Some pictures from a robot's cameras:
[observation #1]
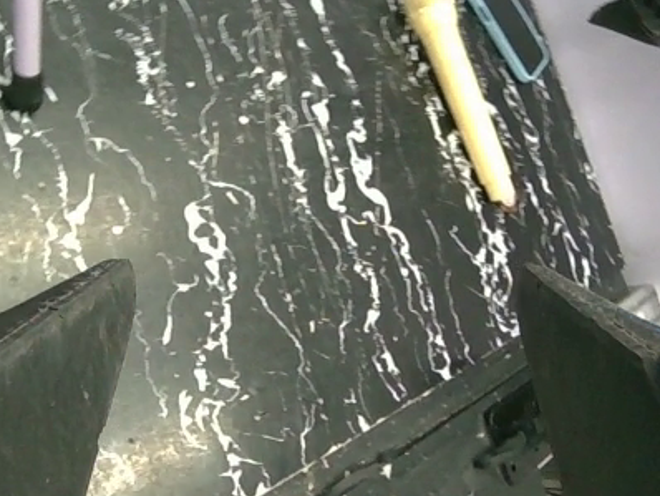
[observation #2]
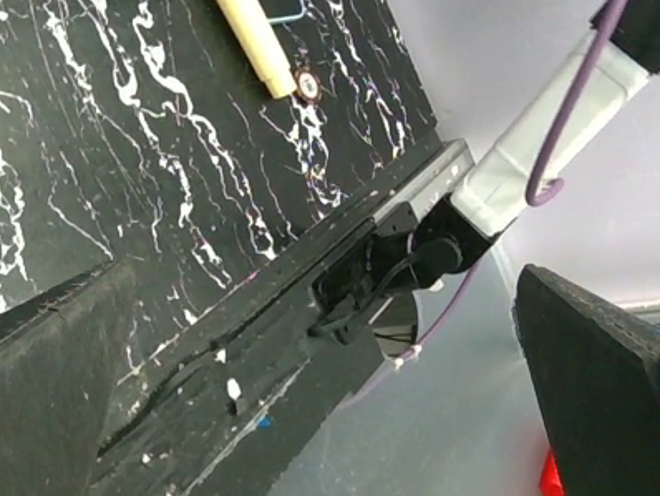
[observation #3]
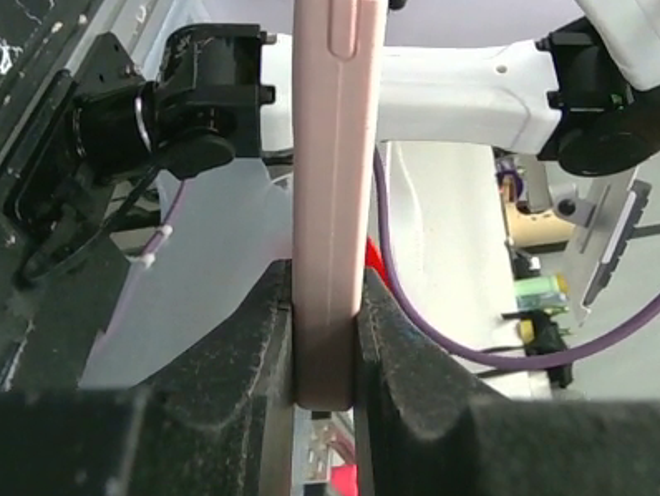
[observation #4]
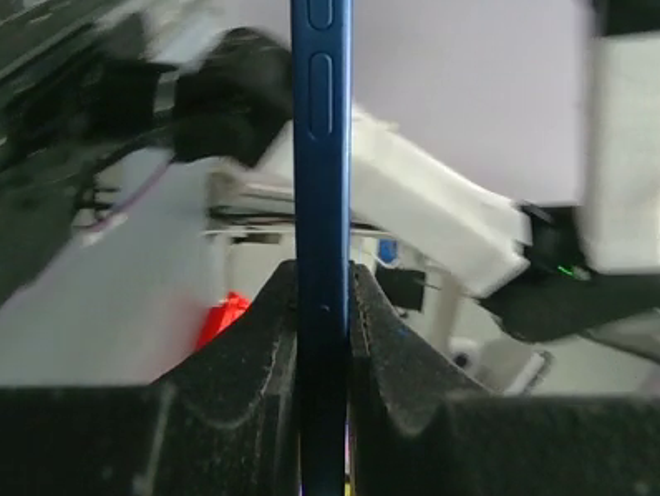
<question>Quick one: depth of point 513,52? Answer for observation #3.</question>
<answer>Roughly 16.5 inches.</answer>
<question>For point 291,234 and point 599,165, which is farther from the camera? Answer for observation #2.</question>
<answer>Point 599,165.</answer>
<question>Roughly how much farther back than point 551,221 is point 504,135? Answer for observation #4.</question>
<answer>Roughly 10.9 inches.</answer>
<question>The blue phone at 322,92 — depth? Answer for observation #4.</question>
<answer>Roughly 3.7 inches.</answer>
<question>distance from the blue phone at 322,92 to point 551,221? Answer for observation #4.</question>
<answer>Roughly 15.4 inches.</answer>
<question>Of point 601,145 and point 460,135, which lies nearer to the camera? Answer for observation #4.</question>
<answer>Point 601,145.</answer>
